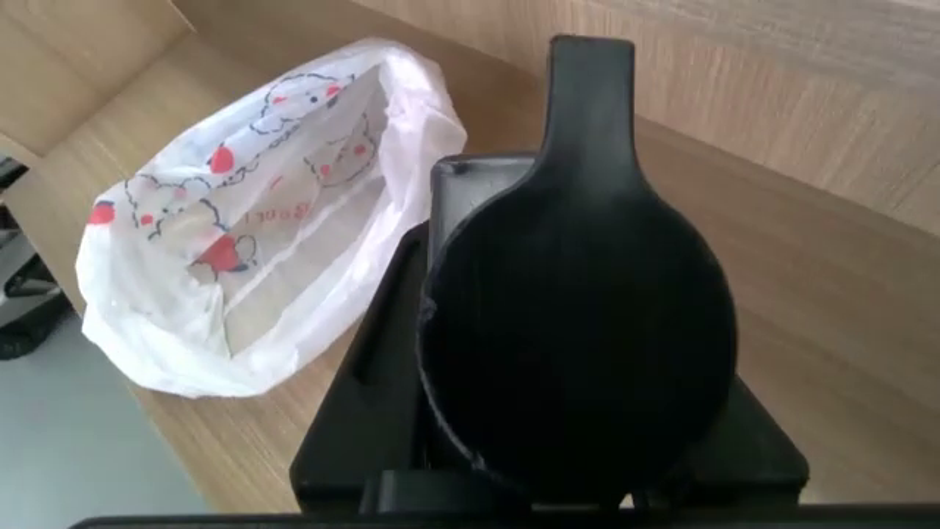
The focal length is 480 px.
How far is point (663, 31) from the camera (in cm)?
35.5
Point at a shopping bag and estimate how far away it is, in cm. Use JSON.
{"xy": [251, 221], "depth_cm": 45.3}
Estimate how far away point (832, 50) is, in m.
0.289
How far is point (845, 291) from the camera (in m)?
0.328
